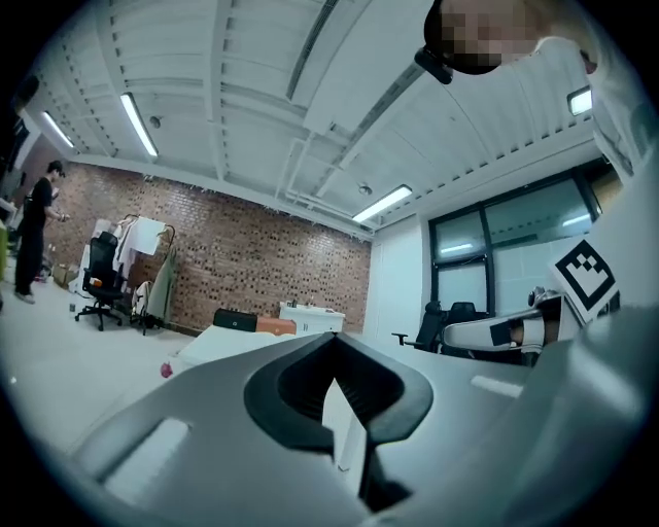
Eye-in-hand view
<question>Could you tell me how far apart the table seen at <221, 343> and the surface at <451, 293> really are in m? Digits only.</question>
<answer>2.72</answer>
<question>Could you tell me how far apart the surface at <324, 180> and the surface at <316, 202> really are in m? Digits only.</question>
<answer>0.44</answer>
<question>Could you tell me how far apart the surface at <224, 184> and the surface at <295, 204> really are in m? Digits only.</question>
<answer>1.33</answer>
<question>Could you tell me how far apart the surface at <381, 202> and the surface at <316, 206> really are in m? Digits only.</question>
<answer>1.15</answer>
<question>Distance of the table seen at <221, 343> from the lens in m? Digits only.</question>
<answer>0.52</answer>
